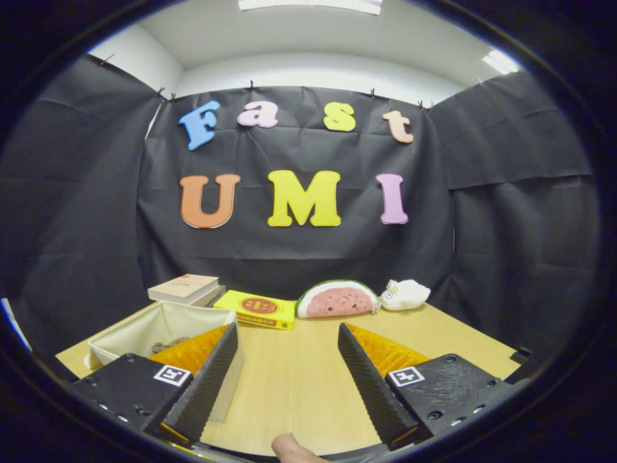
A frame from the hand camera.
Q: Let me know whether the open storage box is farther from the camera than 70 cm. Reply YES or NO. Not visible? Then just say "none".
A: NO
Q: Figure out whether the surface at x=126, y=276 or the surface at x=417, y=191 is nearer the camera.
A: the surface at x=126, y=276
Q: The yellow book is how far from the camera? Not visible? Then just say "none".
A: 61.7 cm
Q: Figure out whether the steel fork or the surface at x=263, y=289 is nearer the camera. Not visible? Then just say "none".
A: none
Q: how far is the surface at x=350, y=134 from the watermelon plush at x=337, y=299 in real life
Not visible? Then just say "none".
A: 97.8 cm
Q: At which pixel can you see a white plush, and how far away, in cm? Not visible? Then just say "none".
A: x=405, y=294, 69.2 cm
